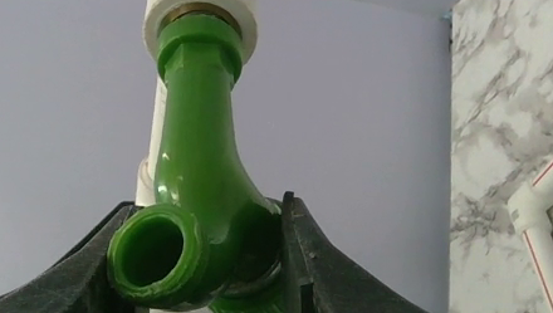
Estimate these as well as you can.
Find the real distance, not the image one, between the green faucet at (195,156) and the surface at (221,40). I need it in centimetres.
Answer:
About 4.4 cm.
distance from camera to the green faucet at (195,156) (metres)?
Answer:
About 0.132 m.
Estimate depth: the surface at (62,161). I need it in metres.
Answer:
About 0.740 m.
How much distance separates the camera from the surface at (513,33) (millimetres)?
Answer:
About 697 mm.
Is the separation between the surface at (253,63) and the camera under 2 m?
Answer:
Yes.
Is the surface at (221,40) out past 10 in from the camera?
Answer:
No.
